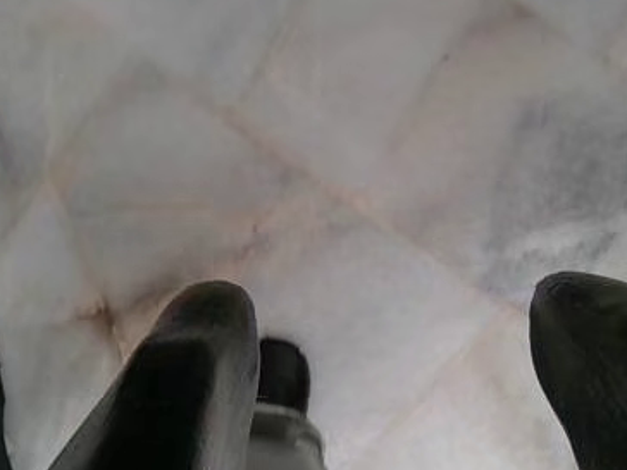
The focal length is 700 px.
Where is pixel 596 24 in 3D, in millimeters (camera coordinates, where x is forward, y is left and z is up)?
(664, -270, 200)

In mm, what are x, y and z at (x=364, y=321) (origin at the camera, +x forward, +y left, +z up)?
(641, -47, -80)

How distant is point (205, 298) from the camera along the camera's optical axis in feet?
0.300

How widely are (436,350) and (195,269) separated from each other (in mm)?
234

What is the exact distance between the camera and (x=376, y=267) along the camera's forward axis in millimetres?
645

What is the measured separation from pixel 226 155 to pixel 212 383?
0.596 meters

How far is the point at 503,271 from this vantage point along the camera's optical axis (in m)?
0.643

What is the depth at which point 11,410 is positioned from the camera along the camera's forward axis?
63.4 centimetres

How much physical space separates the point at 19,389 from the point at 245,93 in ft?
1.124

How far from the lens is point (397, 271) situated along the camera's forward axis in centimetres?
64.4

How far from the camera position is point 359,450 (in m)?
0.633

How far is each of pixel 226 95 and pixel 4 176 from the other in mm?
220

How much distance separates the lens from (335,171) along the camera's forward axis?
652mm

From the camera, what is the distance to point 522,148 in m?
0.653

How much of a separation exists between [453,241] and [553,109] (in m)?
0.158

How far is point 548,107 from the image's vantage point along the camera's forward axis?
0.657 meters

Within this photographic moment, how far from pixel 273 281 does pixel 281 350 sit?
0.064m

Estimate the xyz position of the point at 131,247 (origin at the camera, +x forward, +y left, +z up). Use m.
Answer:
(0.647, 0.168, -0.012)
